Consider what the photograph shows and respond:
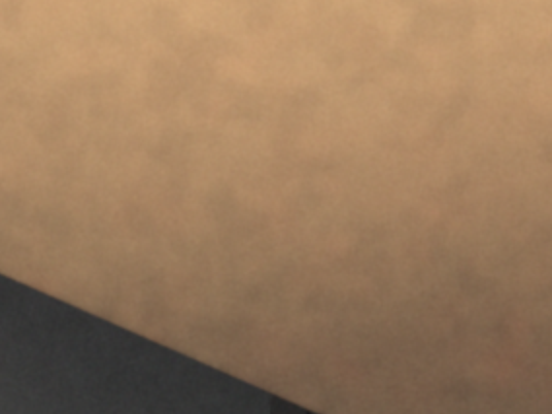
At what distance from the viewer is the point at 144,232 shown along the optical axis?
0.72 inches

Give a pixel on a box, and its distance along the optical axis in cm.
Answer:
(323,138), 1.6 cm

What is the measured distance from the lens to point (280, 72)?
0.050ft

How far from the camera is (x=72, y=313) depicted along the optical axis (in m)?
0.112

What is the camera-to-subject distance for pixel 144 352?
11.8 centimetres

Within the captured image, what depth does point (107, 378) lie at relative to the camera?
0.404 ft

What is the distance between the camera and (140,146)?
1.7cm

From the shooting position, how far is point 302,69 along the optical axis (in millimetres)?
15

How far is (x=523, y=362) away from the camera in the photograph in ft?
0.071
